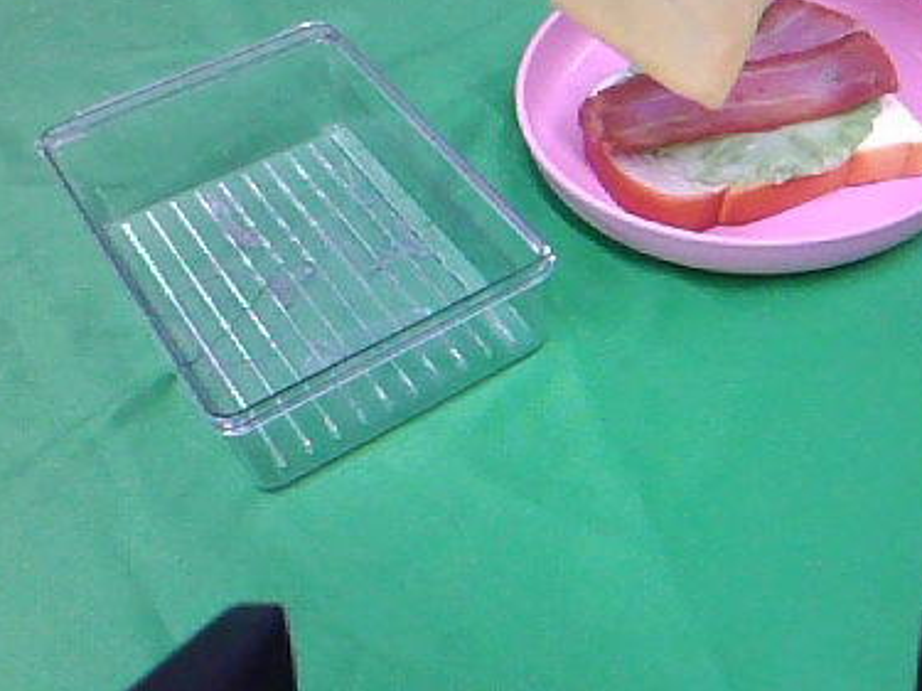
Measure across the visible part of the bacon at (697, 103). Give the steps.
Real size ~ 13.6 cm
Endpoints: (583, 126), (891, 64)
Apparent size = sqrt((891 - 583)**2 + (126 - 64)**2) = 314 px
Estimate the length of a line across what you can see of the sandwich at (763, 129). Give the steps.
Real size ~ 13.4 cm
Endpoints: (620, 205), (890, 64)
Apparent size = sqrt((890 - 620)**2 + (205 - 64)**2) = 305 px
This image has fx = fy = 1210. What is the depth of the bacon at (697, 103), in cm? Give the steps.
Distance = focal length * real size / apparent size = 1210 * 13.6 / 314 = 52.4 cm
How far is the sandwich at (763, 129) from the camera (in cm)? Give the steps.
Distance = focal length * real size / apparent size = 1210 * 13.4 / 305 = 53.2 cm
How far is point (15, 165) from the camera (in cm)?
55.7
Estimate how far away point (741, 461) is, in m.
0.436
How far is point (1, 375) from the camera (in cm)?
47.6
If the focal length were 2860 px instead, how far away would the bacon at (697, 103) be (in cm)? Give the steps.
Distance = focal length * real size / apparent size = 2860 * 13.6 / 314 = 123.9 cm
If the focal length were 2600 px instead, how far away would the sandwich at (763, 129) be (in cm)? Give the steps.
Distance = focal length * real size / apparent size = 2600 * 13.4 / 305 = 114.2 cm
